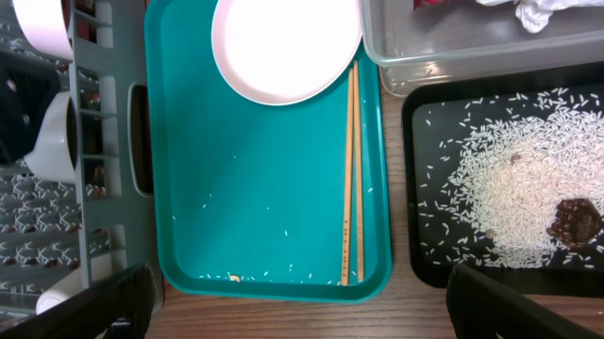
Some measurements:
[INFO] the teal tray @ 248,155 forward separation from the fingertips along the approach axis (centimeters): 27.9
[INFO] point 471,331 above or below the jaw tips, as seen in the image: below
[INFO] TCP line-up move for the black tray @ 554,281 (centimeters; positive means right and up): +22.8, -13.4
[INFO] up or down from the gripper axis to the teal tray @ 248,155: down
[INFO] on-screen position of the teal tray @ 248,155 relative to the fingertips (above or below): above
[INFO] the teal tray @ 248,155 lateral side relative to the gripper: left
